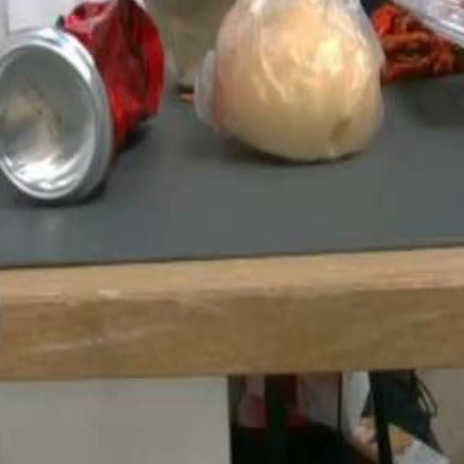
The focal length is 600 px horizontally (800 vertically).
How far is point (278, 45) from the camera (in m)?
0.26
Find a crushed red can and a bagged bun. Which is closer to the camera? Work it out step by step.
Crushed red can: at (70, 88), depth ≈ 22.8 cm
Bagged bun: at (290, 88), depth ≈ 25.7 cm
Depths: 22.8 < 25.7
Closer: crushed red can
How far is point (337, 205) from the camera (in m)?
0.22
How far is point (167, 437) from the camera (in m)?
1.00
